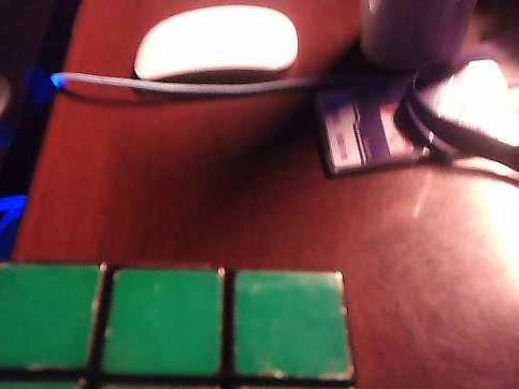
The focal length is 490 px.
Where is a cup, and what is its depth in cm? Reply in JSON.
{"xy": [405, 32], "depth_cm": 28.9}
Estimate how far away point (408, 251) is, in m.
0.24
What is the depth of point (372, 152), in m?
0.28
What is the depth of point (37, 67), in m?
0.81
